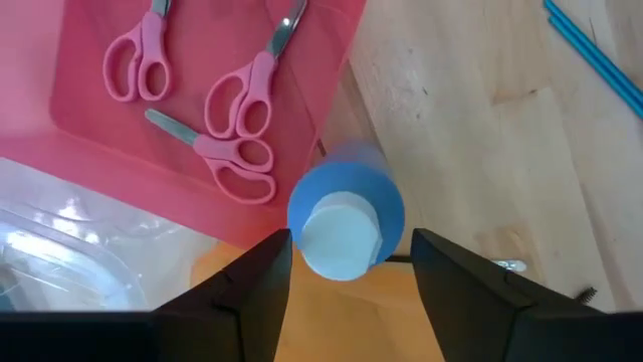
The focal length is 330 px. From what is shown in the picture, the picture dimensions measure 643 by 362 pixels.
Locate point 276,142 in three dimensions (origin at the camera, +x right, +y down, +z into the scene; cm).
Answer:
(-3.9, -3.4, 26.8)

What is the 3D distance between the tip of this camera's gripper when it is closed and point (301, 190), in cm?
3.5

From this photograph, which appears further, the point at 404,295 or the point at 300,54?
the point at 404,295

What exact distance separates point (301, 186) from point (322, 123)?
137mm

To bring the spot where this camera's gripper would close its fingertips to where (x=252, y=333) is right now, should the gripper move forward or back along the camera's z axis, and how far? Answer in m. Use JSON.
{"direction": "back", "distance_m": 0.045}

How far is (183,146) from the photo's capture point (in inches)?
10.97

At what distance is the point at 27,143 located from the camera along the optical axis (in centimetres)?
25.4

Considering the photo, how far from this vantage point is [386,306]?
0.289 meters

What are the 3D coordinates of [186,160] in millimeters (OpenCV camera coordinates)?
(-119, -21, 281)

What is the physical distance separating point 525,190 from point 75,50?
38.9cm

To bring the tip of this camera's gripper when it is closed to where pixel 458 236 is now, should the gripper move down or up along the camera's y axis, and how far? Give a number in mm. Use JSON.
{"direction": "down", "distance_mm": 25}

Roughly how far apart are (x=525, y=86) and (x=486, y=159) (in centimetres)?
6.0

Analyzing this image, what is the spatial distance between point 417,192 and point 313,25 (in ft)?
0.505

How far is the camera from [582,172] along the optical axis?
249mm

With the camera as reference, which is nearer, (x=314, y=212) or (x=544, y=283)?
(x=314, y=212)

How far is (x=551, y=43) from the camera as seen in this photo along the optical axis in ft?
0.768

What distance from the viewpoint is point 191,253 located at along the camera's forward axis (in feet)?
0.989

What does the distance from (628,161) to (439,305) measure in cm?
25.8

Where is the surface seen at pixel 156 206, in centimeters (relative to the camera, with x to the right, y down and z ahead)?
(-12.0, 1.6, 23.1)

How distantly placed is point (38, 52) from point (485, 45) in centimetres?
35.7

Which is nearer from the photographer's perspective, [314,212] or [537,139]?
[314,212]

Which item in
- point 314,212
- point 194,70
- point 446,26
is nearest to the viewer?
point 314,212

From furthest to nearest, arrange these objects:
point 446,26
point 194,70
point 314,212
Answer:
point 194,70 > point 446,26 > point 314,212

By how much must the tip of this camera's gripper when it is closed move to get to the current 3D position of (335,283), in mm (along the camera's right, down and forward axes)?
(-1, 69, 181)

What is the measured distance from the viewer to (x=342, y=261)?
10.9 cm

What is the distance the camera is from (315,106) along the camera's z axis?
0.260 metres

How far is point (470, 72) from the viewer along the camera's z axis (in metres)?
0.244
